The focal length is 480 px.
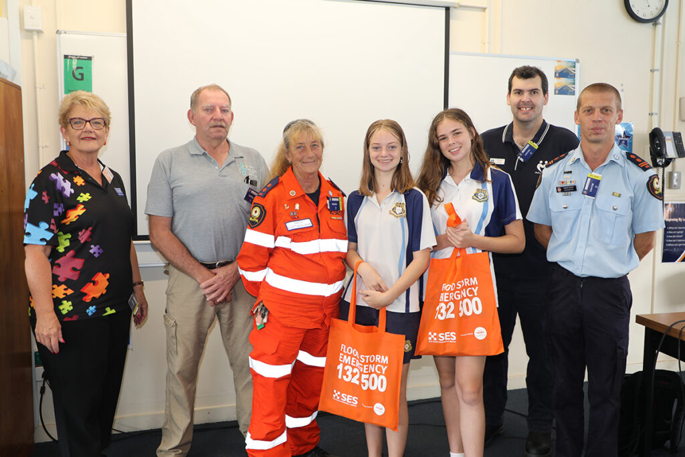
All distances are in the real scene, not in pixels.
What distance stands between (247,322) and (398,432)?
1000 millimetres

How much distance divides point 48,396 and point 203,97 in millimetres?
2148

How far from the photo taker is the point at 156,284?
313cm

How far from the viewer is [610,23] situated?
375 cm

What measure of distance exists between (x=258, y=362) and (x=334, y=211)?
810 millimetres

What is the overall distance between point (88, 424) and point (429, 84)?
2.92m

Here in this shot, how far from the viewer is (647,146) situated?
3854mm

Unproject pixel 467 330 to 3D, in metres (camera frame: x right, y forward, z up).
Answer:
(0.56, 2.12, -0.45)

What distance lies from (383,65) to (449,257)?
175 cm

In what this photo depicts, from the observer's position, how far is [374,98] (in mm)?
3373

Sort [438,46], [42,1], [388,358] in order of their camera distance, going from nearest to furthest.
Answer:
[388,358], [42,1], [438,46]

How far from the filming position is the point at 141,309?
262 centimetres

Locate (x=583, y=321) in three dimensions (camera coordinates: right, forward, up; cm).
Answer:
(111, 220, -43)

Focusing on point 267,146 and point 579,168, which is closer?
point 579,168

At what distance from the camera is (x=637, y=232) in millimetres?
2205

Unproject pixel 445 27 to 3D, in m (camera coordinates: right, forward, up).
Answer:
(0.75, 3.44, 1.45)

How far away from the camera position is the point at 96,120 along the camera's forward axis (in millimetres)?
2195

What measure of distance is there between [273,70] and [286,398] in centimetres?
207

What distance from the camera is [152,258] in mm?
3094

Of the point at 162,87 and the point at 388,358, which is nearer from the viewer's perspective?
the point at 388,358

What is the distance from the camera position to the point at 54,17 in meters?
2.88

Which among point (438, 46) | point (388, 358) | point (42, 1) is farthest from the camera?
point (438, 46)

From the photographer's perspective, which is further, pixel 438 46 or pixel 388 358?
pixel 438 46
